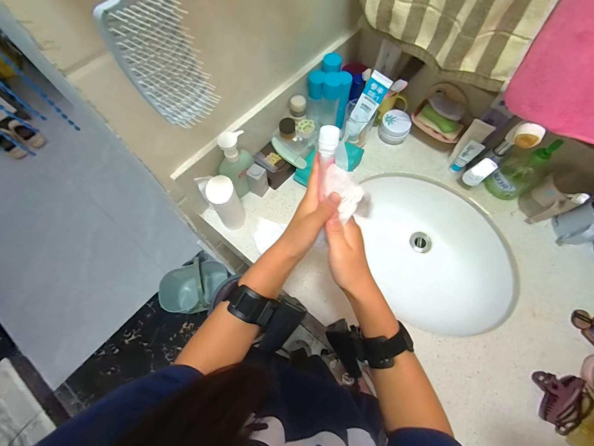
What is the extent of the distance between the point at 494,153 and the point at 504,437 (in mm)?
568

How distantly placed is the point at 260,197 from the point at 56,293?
4.813ft

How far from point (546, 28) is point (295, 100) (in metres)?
0.430

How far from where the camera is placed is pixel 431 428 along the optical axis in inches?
11.69

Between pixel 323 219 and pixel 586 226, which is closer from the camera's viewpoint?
pixel 323 219

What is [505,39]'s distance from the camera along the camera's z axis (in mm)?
417

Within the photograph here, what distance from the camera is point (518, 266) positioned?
0.601m

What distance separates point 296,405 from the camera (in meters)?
0.298

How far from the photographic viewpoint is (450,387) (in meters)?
0.520

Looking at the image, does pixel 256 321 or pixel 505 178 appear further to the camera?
pixel 505 178

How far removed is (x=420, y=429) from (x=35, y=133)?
246.4 centimetres

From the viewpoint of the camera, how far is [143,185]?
62.96 inches

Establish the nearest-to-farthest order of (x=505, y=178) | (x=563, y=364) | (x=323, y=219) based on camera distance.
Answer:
(x=323, y=219)
(x=563, y=364)
(x=505, y=178)

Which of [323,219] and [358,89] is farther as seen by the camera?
[358,89]

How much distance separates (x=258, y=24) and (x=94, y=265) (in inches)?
61.97

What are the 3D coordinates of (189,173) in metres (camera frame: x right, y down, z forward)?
(-0.210, -0.097, 0.545)

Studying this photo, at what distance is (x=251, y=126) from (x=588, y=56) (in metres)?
0.528

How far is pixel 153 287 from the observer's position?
4.607 ft

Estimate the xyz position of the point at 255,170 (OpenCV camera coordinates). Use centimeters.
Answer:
(-8.9, -11.4, 60.4)

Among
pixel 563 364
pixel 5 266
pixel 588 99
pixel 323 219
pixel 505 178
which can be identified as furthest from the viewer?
pixel 5 266

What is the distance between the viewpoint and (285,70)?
58.9 centimetres

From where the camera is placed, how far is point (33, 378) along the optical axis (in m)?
1.206

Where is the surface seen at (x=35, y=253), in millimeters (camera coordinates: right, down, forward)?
(-1446, 168, 1540)
